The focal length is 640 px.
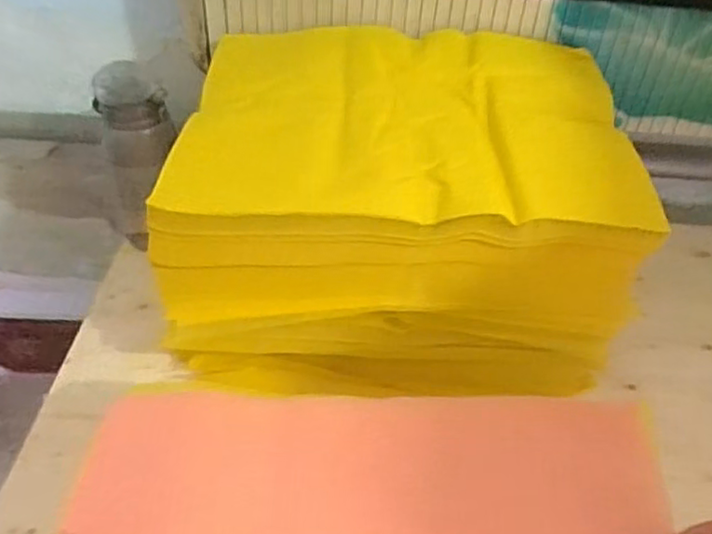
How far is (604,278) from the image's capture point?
1.563 ft

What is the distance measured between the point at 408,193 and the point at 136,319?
0.331 m

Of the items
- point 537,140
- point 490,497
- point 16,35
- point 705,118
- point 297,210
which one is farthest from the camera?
point 16,35

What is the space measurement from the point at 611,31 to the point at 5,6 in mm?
664

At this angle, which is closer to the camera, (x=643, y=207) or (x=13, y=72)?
(x=643, y=207)

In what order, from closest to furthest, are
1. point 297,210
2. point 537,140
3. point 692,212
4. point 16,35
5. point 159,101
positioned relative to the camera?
point 297,210 < point 537,140 < point 159,101 < point 16,35 < point 692,212

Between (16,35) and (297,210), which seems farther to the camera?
(16,35)

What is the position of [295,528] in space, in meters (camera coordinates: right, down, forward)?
(-0.035, 0.153, 0.374)

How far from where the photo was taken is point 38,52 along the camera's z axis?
769mm

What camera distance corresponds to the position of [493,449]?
407 millimetres

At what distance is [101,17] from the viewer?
739 millimetres

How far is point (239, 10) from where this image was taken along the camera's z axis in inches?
24.98

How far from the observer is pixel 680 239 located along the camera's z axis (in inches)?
30.05

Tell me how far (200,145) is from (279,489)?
0.814ft

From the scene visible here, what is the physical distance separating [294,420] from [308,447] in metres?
0.021

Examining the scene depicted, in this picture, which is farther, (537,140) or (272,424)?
(537,140)

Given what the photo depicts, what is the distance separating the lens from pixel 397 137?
0.486m

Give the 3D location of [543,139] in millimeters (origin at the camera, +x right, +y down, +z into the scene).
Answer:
(146, -99, 489)

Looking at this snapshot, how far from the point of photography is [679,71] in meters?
0.660

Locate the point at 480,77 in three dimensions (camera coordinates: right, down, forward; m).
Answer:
(0.109, -0.165, 0.552)

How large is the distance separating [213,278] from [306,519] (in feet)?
0.599

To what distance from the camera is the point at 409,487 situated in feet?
1.297

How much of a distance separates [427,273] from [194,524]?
22.6 centimetres
